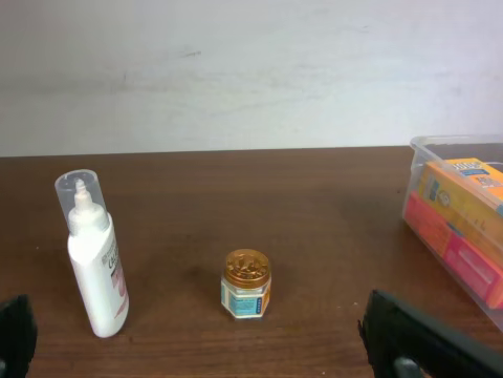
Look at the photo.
Is it the bottle at x=92, y=245 or the jar that's closer to the gripper fingers?
=> The bottle.
How far must I translate sideways so my jaws align with the container at x=469, y=204, in centimeters? Round it. Spell it out.
=> Right: twenty-five centimetres.
What's the z-distance of the container at x=469, y=204 from the camera, in centimeters? Round it. Spell it out.
=> Thirty-one centimetres.
